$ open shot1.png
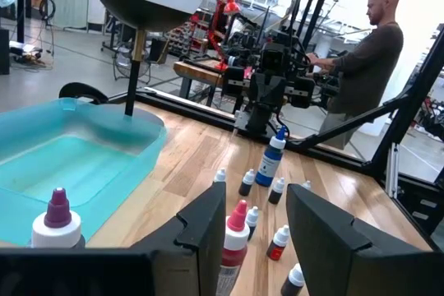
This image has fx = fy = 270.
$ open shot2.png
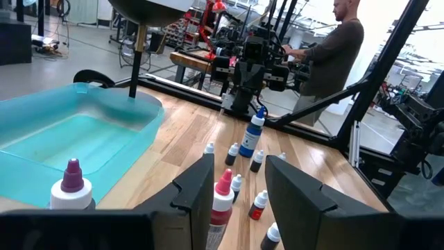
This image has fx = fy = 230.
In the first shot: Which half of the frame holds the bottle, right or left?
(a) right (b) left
(b)
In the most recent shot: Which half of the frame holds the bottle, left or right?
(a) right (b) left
(b)
